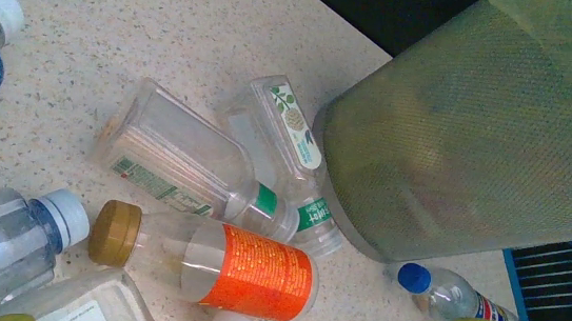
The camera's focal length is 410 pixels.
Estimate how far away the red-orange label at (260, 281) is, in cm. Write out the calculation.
Physical size ≈ 5.3 cm
Opposite edges: (250, 315), (272, 241)
Apparent size = sqrt((272 - 250)^2 + (315 - 241)^2) = 77 px
Depth = focal length * physical size / apparent size = 410 * 5.3 / 77 = 28.2 cm
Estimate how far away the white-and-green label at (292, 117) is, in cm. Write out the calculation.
Physical size ≈ 7.6 cm
Opposite edges: (279, 87), (314, 168)
Apparent size = sqrt((314 - 279)^2 + (168 - 87)^2) = 88 px
Depth = focal length * physical size / apparent size = 410 * 7.6 / 88 = 35.4 cm
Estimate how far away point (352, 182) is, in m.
0.409
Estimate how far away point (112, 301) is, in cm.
21.0
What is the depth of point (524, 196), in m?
0.312
